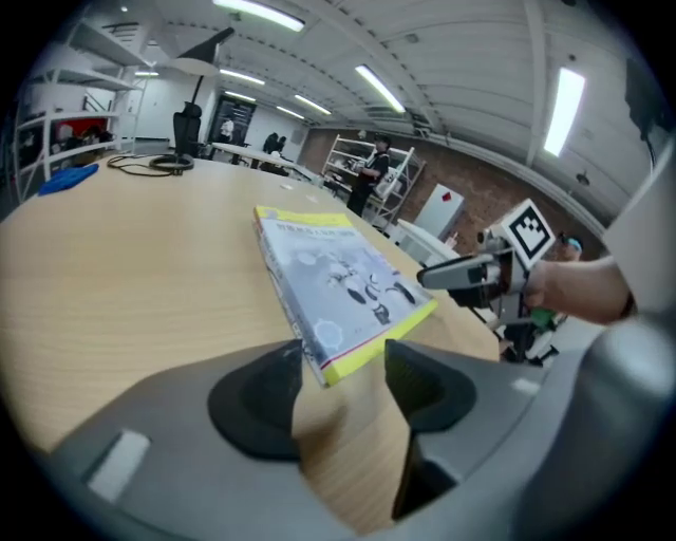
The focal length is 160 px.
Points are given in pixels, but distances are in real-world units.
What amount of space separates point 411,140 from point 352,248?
172.22 inches

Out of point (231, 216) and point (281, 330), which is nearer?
point (281, 330)

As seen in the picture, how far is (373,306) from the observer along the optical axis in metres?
0.163

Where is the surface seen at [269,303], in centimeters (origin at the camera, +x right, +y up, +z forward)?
(-6.4, -3.7, 13.7)

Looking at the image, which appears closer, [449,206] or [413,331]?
[413,331]

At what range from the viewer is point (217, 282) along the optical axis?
126 mm

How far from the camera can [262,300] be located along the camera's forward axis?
0.135 meters

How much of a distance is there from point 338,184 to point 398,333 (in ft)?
14.208

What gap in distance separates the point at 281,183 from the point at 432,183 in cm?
338.9

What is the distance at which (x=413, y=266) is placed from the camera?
413 mm

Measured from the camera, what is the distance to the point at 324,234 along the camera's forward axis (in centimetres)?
25.4

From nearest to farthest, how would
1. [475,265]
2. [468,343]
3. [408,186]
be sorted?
[475,265], [468,343], [408,186]

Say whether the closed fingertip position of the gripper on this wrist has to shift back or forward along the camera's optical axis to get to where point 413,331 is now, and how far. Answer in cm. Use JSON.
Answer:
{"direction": "forward", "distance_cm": 7.5}

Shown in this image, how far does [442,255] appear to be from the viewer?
0.999 meters

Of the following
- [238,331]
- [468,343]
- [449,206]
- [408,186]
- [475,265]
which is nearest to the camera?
[238,331]

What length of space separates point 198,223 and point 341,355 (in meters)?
0.244

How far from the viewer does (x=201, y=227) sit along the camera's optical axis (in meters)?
0.173

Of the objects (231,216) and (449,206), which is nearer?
(231,216)

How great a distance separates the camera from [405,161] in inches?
102.83

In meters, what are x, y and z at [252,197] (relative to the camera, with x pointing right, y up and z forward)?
(-0.206, 0.156, 0.337)

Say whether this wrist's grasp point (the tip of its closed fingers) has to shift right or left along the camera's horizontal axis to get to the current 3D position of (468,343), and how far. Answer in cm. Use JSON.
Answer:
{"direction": "right", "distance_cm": 20.8}

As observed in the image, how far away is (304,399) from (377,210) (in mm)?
3489

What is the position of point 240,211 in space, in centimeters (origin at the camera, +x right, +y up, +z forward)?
(-17.9, 9.2, 25.3)

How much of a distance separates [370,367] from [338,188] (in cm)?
426.7

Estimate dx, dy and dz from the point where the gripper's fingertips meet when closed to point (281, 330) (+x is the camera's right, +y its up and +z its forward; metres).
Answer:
(-0.056, -0.002, 0.011)

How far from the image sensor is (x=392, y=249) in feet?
1.457

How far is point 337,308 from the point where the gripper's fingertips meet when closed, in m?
0.036
